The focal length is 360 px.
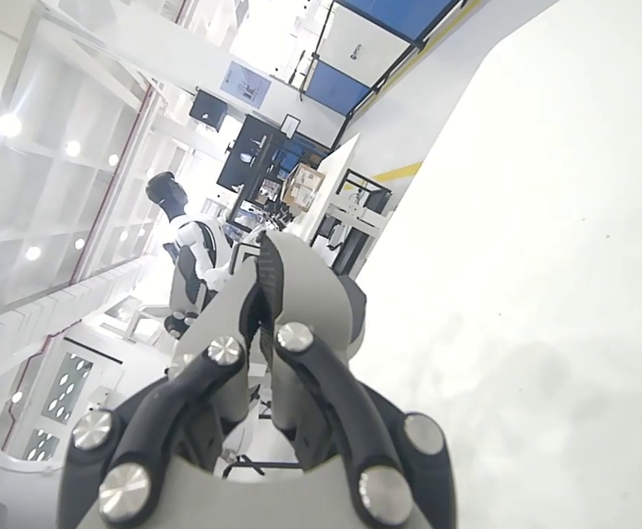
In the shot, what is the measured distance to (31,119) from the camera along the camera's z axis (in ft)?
9.804

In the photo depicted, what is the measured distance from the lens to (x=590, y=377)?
9.30 inches

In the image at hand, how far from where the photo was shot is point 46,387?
470.2cm

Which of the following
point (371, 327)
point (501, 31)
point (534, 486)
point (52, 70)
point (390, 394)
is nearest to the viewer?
point (534, 486)

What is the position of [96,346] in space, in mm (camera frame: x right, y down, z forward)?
(-3604, 1335, 4940)

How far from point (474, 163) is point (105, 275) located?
19.338 feet

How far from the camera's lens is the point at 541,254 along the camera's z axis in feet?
1.024

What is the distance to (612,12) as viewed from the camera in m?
0.373

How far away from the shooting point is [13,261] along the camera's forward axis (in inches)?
138.87

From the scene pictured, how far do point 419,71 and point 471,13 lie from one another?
587 millimetres

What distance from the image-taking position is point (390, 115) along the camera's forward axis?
11.320ft

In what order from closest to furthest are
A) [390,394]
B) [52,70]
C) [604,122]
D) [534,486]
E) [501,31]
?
[534,486], [604,122], [390,394], [501,31], [52,70]

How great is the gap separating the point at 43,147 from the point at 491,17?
4136mm

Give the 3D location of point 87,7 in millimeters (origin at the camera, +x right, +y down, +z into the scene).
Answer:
(-1979, -2204, 2583)

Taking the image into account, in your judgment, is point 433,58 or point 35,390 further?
point 35,390

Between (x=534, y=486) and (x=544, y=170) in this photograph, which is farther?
(x=544, y=170)

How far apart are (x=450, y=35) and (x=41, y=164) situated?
4.214 meters

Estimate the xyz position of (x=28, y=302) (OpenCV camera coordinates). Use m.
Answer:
(-4.016, 0.524, 4.043)

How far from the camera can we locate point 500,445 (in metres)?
0.262

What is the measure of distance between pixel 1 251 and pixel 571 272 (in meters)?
4.856

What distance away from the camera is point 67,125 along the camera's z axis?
11.390ft

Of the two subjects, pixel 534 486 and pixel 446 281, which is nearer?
pixel 534 486

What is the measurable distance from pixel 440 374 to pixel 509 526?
13.2 cm
